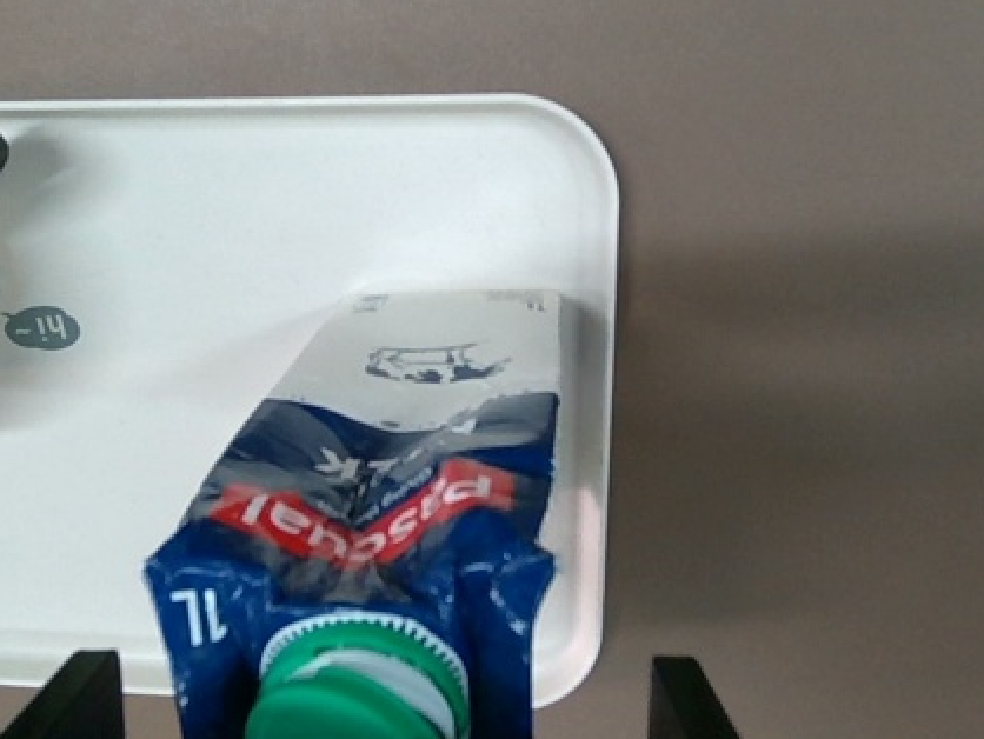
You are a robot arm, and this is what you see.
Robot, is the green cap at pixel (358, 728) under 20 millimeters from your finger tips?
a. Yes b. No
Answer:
b
